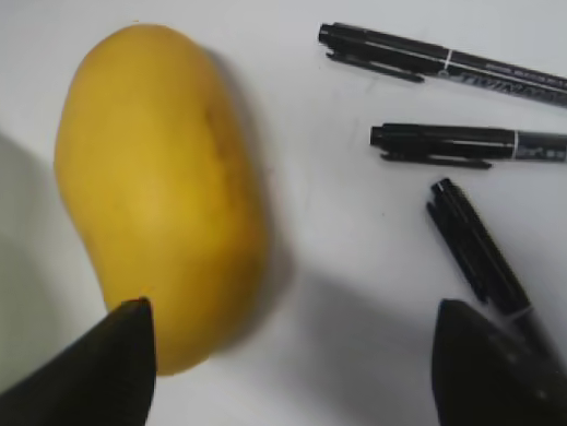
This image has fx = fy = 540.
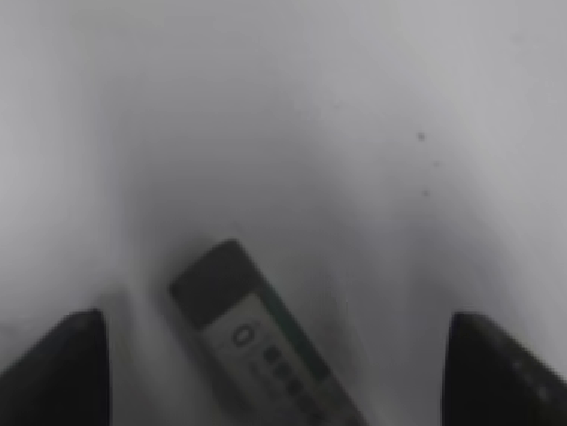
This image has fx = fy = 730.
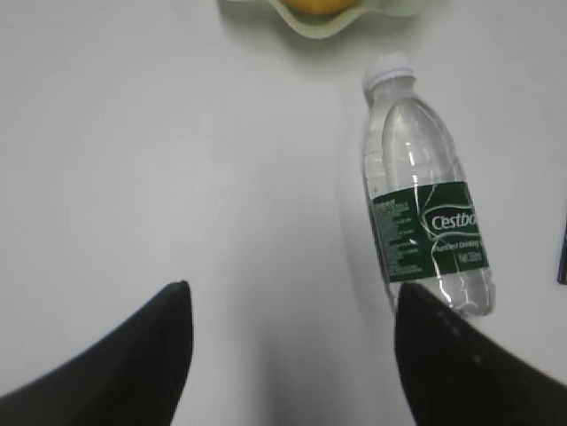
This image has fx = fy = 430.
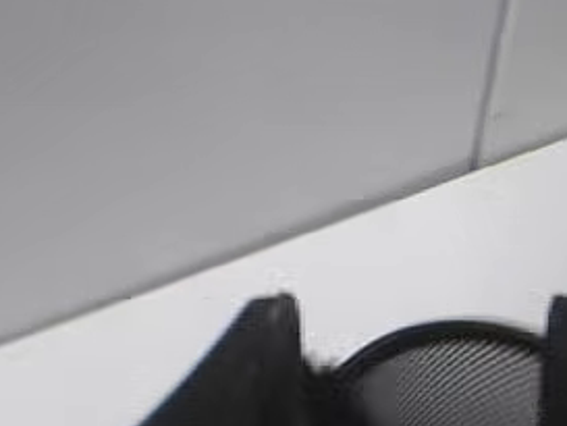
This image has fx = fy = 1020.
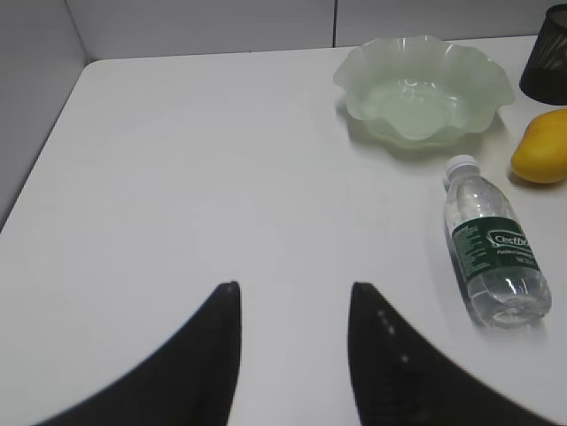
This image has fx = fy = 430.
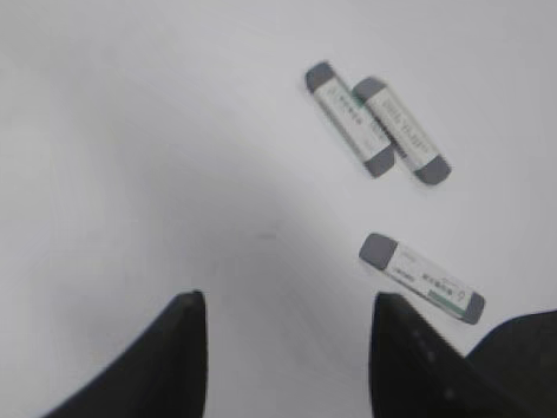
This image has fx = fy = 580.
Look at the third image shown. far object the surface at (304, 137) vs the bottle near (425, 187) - The surface at (304, 137)
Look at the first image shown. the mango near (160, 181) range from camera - 16 cm
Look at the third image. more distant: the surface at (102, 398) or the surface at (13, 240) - The surface at (13, 240)
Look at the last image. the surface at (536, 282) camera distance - 31 cm
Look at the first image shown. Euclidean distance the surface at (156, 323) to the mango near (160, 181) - 4 cm
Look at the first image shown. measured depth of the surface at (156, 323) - 16 cm
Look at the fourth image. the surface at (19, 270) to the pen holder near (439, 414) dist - 16 cm
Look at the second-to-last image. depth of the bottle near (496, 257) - 36 cm
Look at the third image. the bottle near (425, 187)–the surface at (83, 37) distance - 26 cm
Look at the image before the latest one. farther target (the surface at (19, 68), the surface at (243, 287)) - The surface at (19, 68)
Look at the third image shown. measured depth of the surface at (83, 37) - 32 cm
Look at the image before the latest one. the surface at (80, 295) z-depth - 41 cm
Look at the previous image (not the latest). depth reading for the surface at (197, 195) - 49 cm
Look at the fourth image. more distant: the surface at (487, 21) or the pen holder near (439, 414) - The surface at (487, 21)
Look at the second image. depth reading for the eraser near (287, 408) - 14 cm
